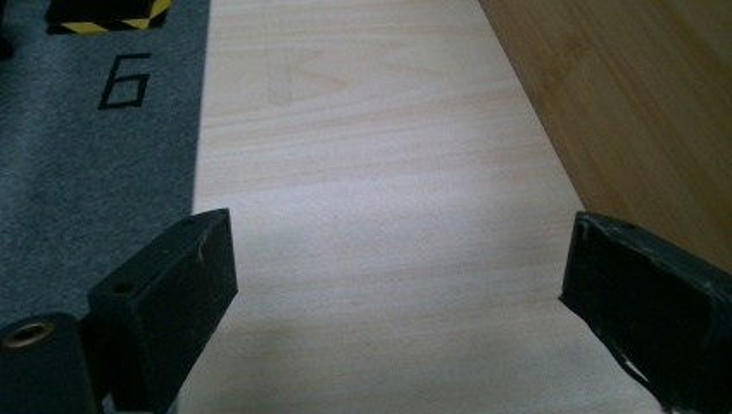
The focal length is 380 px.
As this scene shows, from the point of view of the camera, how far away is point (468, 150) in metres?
0.143

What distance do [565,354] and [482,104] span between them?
0.098 meters

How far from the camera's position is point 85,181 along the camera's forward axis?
861 mm

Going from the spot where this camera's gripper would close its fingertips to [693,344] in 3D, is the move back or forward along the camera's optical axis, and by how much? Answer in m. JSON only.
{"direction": "back", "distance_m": 0.052}

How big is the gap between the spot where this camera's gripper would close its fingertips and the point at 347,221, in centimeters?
2.2

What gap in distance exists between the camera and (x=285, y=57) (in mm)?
167

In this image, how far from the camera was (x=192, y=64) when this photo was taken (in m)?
1.049

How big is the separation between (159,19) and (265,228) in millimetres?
1303

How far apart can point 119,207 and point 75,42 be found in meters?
0.628

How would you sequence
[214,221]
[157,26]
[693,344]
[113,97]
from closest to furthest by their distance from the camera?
[693,344], [214,221], [113,97], [157,26]

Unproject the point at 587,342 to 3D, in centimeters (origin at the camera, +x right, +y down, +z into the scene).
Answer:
(6.6, 4.0, 11.0)

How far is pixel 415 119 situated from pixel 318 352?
94mm

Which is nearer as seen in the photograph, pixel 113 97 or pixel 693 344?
pixel 693 344

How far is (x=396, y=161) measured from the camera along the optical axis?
0.141 meters

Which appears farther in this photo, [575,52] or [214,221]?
[575,52]

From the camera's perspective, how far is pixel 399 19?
18.0 cm

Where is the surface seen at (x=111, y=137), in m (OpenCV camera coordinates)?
(-0.632, -0.175, 0.923)

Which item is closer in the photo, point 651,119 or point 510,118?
point 651,119

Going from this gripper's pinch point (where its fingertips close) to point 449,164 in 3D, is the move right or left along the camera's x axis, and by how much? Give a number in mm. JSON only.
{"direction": "right", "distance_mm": 22}

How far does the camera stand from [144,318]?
0.198 feet

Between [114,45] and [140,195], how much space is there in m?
0.552

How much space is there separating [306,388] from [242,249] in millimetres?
48

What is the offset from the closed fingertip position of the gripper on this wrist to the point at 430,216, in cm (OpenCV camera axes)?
(1.3, -0.4, 1.6)

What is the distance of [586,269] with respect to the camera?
0.083 meters

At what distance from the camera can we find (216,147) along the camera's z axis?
0.143 metres

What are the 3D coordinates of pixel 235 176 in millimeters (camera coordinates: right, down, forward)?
(-48, -11, 137)

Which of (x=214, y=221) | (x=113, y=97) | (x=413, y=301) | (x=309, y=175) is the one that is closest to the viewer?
(x=214, y=221)
